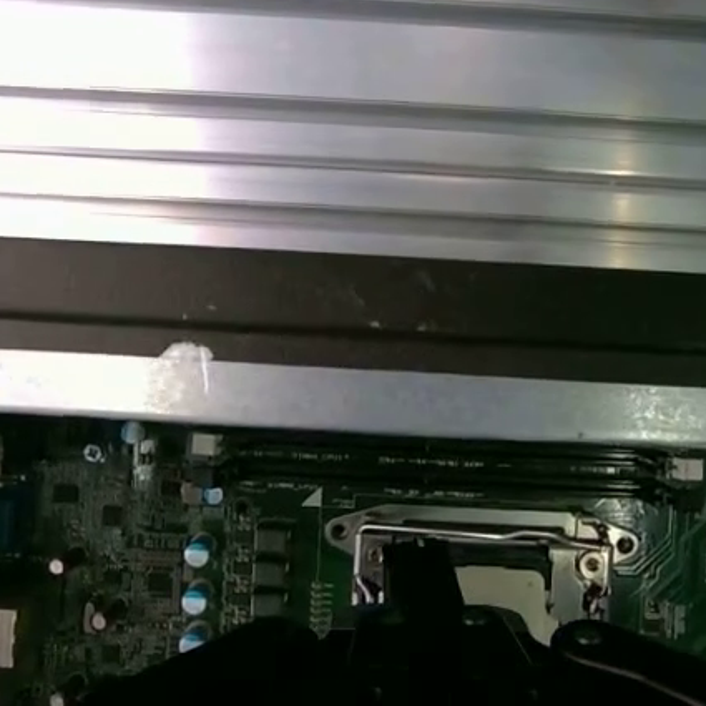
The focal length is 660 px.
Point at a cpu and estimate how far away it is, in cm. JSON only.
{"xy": [507, 582], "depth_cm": 20.7}
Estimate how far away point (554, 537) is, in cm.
21.2
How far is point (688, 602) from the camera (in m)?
0.216
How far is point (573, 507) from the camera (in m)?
0.215
